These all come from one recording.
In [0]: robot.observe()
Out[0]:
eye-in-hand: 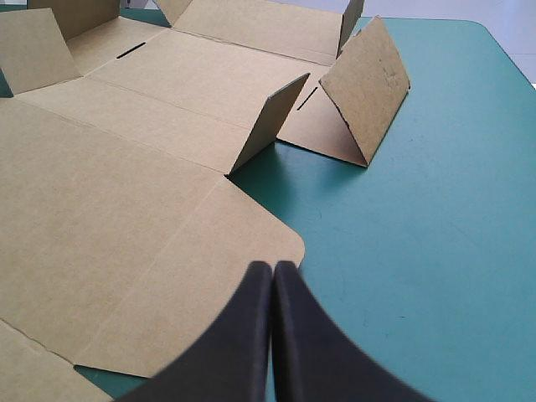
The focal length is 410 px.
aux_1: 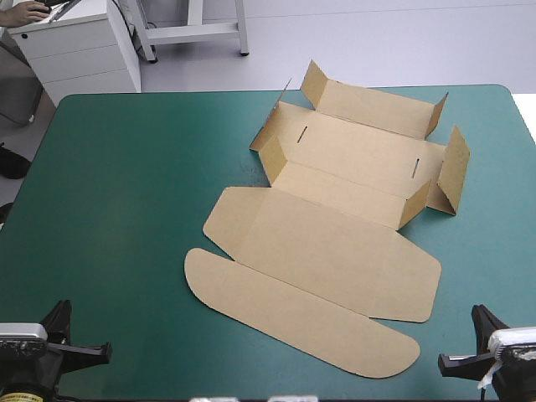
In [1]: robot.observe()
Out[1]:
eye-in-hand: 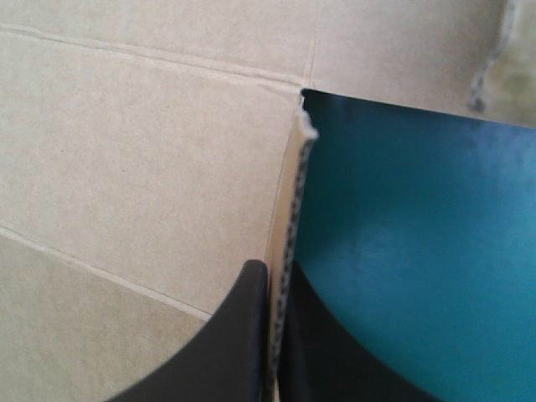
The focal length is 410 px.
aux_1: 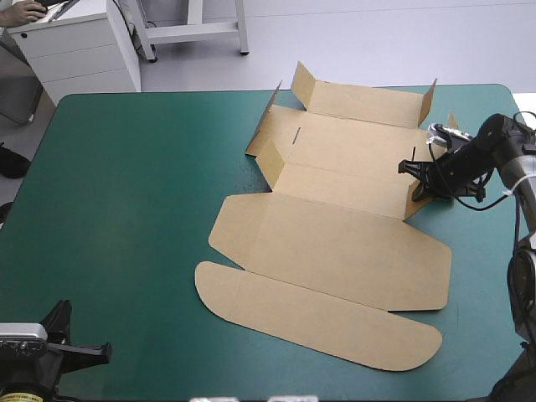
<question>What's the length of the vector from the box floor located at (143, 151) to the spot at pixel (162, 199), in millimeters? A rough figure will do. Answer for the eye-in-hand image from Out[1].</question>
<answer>26 mm</answer>
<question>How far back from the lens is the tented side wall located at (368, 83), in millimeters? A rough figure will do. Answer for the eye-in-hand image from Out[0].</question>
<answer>437 mm</answer>
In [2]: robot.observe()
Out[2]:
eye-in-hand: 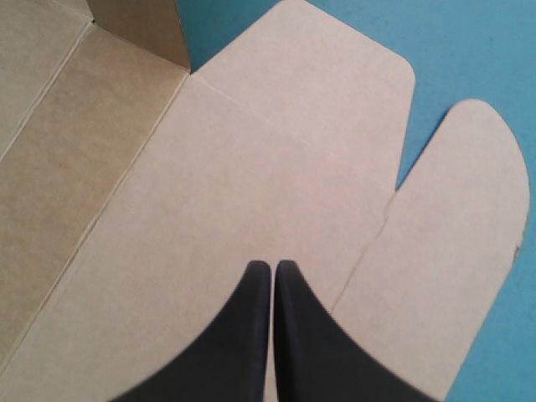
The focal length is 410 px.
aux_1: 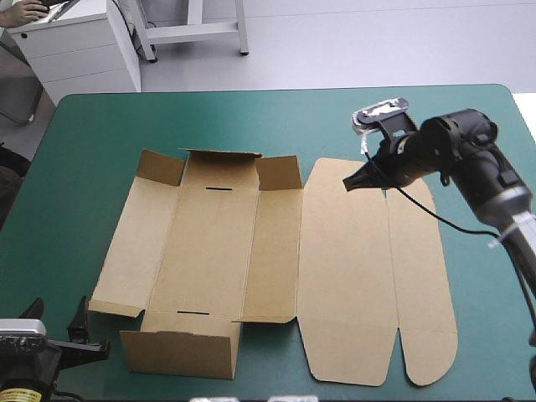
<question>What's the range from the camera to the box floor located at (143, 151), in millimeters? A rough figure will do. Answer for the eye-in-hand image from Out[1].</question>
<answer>209 mm</answer>
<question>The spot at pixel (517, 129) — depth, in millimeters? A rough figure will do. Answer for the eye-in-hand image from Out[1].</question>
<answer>151 mm</answer>
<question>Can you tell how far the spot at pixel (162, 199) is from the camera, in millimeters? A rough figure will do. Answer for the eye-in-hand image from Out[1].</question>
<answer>209 mm</answer>
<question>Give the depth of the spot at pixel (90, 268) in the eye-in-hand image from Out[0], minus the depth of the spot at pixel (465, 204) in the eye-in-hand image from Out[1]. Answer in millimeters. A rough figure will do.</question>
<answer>148 mm</answer>
